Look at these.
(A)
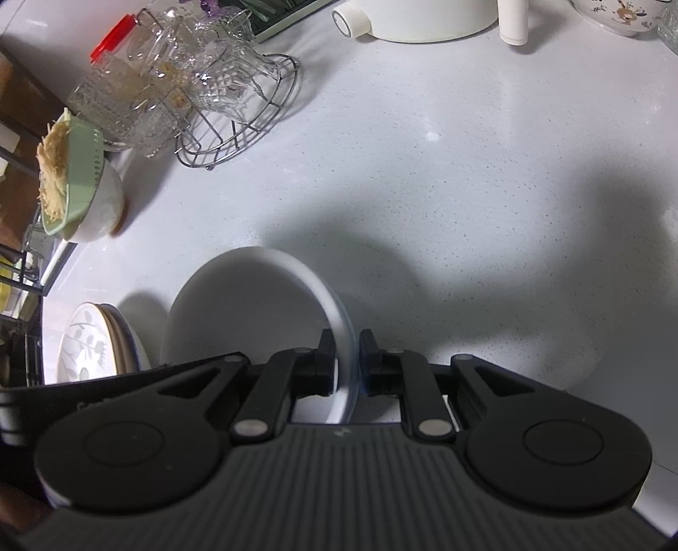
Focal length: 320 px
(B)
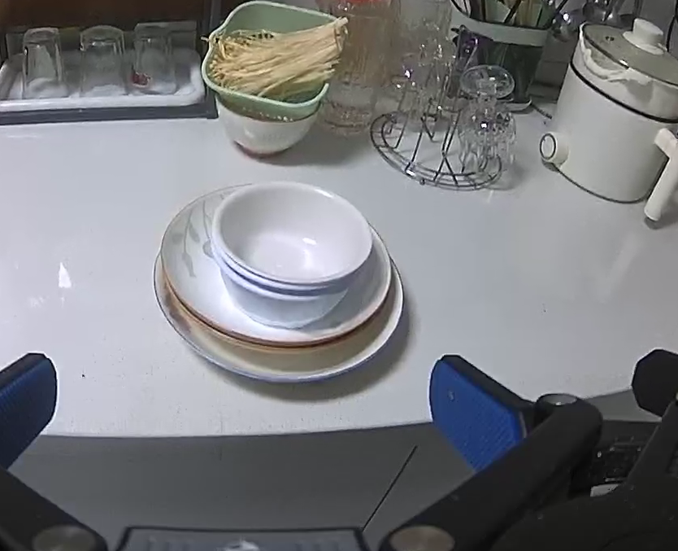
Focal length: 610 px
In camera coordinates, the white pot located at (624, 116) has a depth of 648 mm.
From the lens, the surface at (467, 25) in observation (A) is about 207 mm away.
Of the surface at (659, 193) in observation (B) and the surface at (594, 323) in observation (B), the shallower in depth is the surface at (594, 323) in observation (B).
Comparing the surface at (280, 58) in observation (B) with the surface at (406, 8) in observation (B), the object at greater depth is the surface at (406, 8) in observation (B).
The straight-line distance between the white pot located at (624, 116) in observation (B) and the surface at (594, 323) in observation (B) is 257 mm.
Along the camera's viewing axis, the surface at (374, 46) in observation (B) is 662 mm out.
